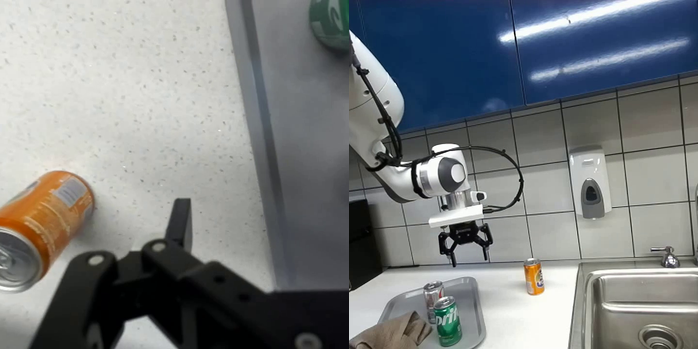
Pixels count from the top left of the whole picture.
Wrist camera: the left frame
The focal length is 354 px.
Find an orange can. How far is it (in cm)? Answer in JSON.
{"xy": [48, 213], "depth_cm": 26.6}
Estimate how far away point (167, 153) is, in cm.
32.2
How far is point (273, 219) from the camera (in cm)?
33.8
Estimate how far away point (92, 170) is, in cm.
32.9
